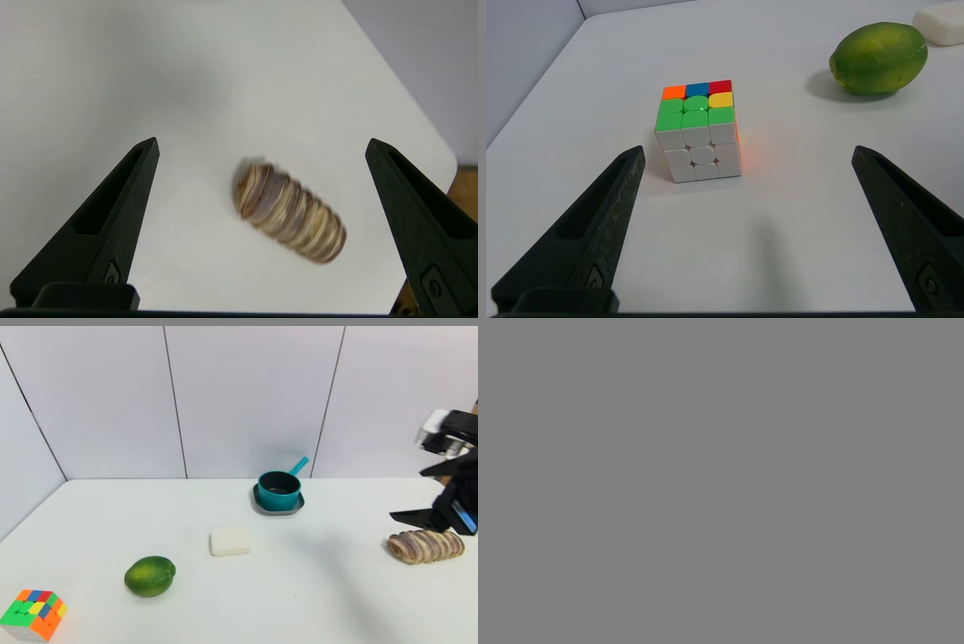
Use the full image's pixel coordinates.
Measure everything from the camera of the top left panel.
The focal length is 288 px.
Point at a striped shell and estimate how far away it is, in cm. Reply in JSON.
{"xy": [290, 213], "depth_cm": 31.2}
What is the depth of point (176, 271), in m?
0.30
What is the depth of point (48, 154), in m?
0.26
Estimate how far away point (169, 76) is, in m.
0.30
